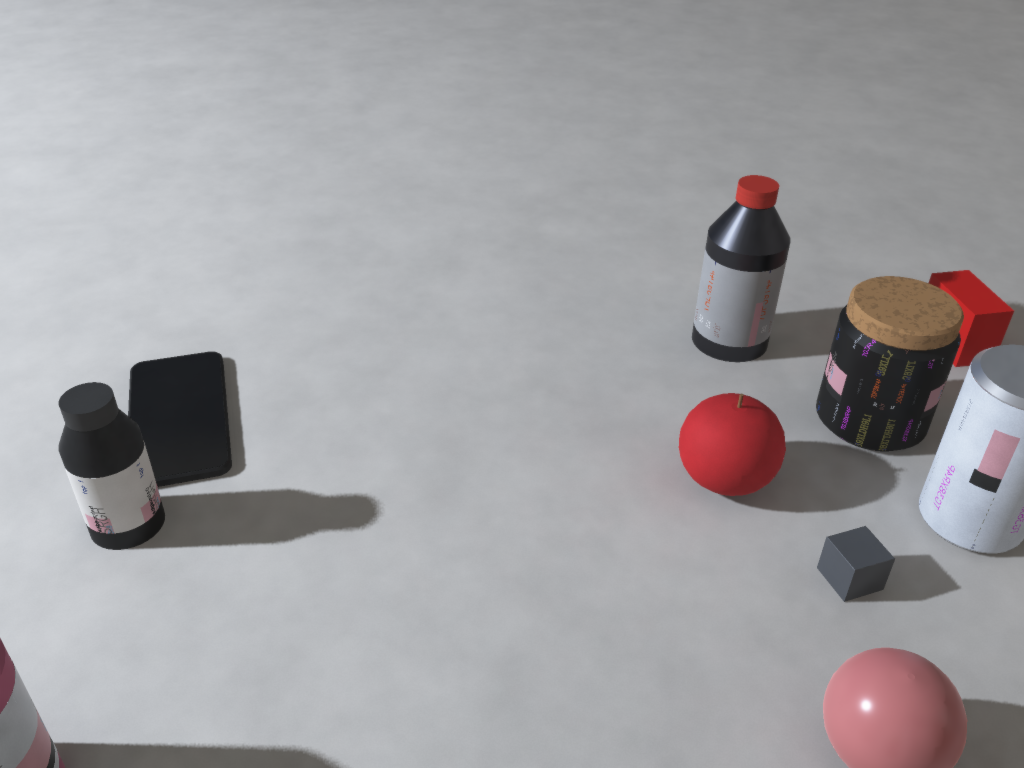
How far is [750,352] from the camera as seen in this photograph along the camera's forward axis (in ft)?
2.498

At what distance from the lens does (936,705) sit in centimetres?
44.4

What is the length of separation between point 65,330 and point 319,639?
405 mm

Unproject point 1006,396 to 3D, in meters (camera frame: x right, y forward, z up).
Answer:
(0.281, 0.538, -0.007)

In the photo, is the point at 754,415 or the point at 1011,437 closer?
the point at 1011,437

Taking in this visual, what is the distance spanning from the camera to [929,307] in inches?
25.21

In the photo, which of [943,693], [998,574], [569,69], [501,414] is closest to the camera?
[943,693]

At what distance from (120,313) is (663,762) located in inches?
22.94

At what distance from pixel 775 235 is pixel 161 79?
35.58 inches

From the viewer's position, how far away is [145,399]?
2.310 ft

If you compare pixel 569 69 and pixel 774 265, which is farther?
pixel 569 69

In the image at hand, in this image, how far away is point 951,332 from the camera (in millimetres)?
622

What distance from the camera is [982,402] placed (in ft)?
1.808

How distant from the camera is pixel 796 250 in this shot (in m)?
0.912

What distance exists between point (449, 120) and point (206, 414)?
595 mm

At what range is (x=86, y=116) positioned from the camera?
114.9 cm

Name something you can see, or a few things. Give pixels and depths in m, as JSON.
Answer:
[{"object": "block", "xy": [855, 563], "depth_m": 0.559}, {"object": "phone", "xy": [182, 416], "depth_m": 0.689}]

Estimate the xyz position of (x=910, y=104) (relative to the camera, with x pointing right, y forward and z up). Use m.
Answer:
(0.512, 1.216, 0.359)
